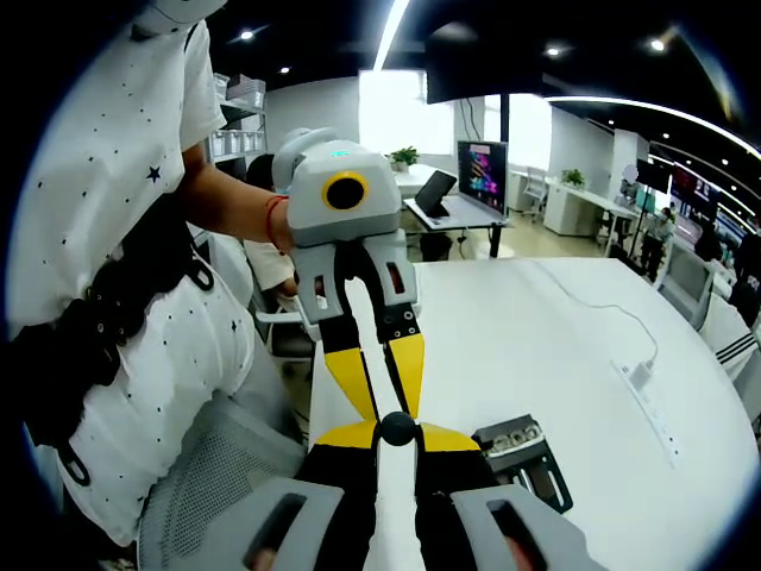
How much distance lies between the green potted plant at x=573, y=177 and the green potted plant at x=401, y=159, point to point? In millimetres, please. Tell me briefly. ~2676 millimeters
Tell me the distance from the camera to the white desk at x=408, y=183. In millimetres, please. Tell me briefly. Around 1933 millimeters.
